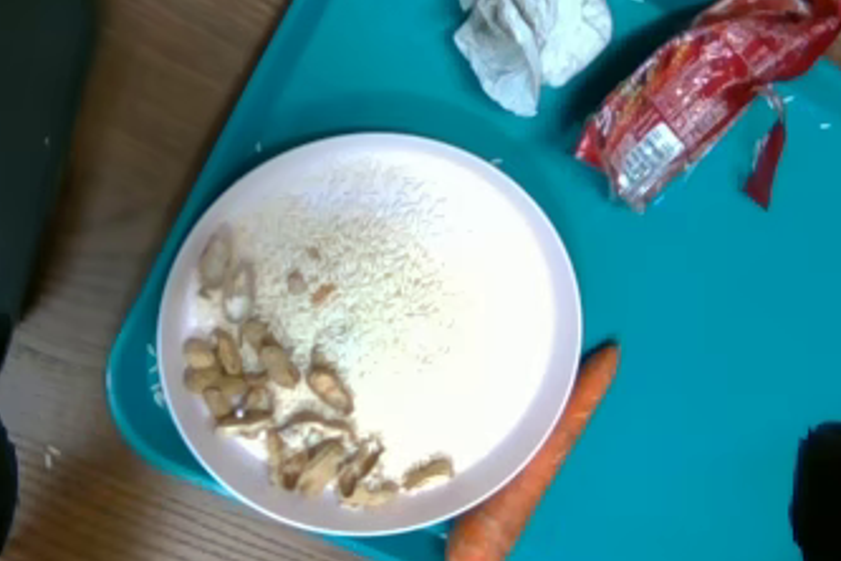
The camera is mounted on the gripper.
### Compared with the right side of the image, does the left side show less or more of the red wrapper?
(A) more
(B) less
(B)

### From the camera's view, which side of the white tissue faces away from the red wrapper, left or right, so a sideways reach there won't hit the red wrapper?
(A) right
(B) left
(B)

